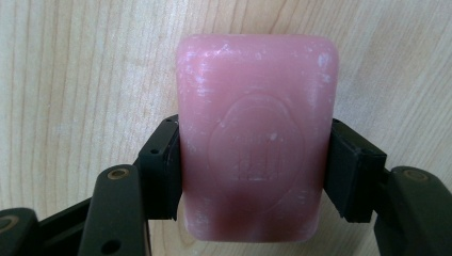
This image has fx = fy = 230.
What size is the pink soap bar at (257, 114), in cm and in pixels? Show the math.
Physical size ≈ 7.4 cm
Edge pixels: (257, 35), (257, 241)
Size in the image = 241 - 35 = 206 px
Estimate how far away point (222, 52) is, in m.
0.071
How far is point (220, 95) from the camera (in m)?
0.074
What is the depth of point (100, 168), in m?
0.111
